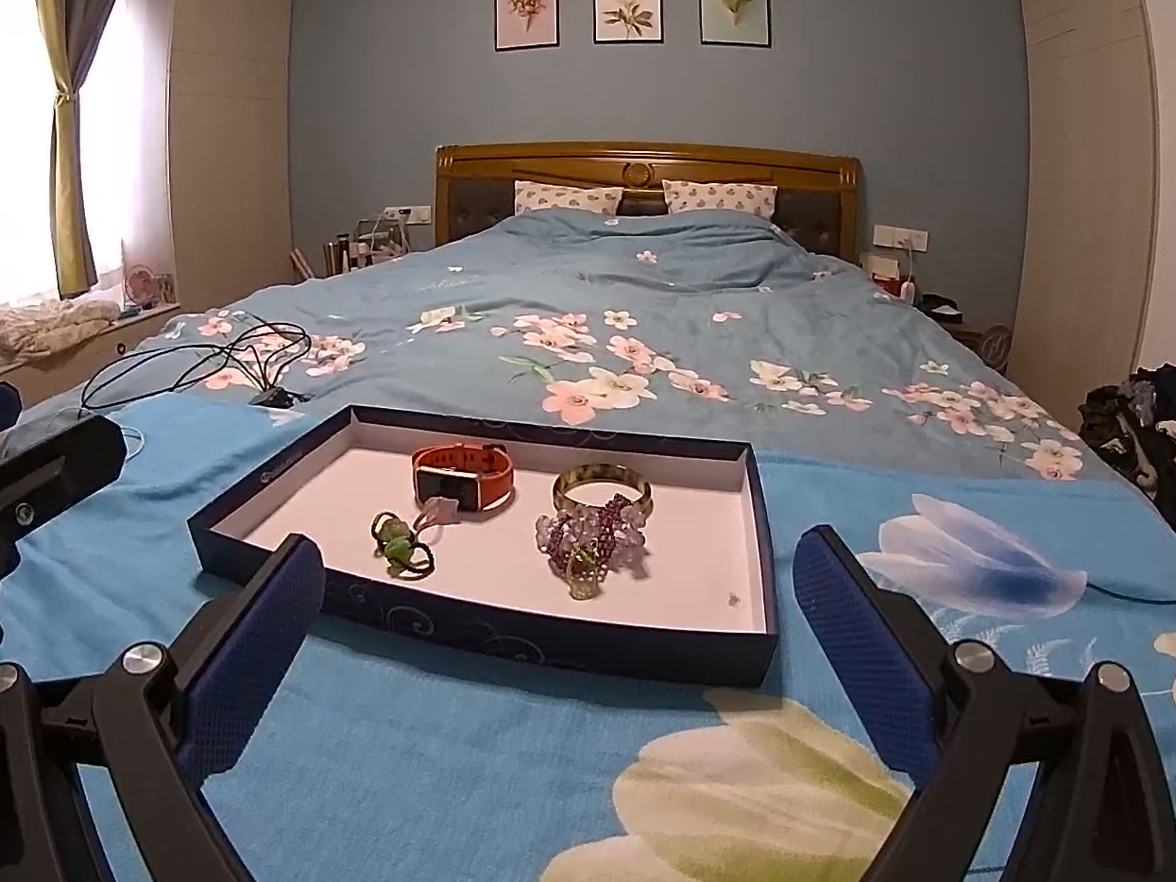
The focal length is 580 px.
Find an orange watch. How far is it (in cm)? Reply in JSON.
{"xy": [464, 475], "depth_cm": 33.9}
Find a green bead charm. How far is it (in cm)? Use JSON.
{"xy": [398, 546], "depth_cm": 29.0}
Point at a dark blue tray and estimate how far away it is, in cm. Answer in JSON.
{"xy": [478, 626], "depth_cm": 22.8}
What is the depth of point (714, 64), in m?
2.07
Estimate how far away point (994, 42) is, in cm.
164.4
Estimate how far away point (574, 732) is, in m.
0.19
